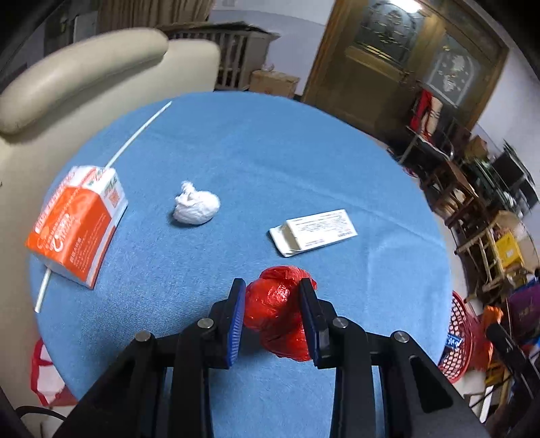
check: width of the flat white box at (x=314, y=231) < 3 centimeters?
No
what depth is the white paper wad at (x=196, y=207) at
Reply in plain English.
I'd estimate 22.8 centimeters.
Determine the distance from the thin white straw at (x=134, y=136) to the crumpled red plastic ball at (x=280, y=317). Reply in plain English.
They're about 42.3 centimeters apart.
